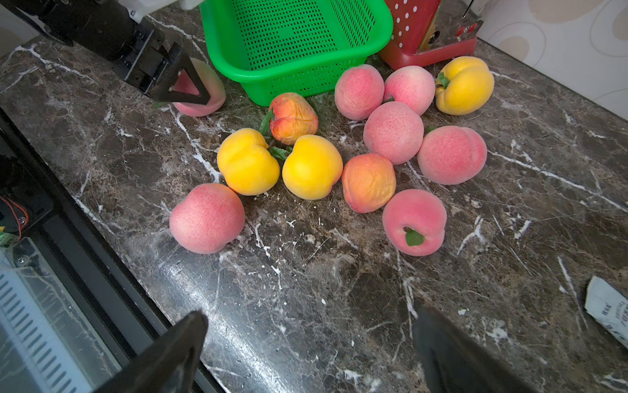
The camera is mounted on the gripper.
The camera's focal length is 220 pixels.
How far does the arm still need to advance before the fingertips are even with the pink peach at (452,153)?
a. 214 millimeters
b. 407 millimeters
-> a.
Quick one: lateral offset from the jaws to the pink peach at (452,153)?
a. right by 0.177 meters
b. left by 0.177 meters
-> a.
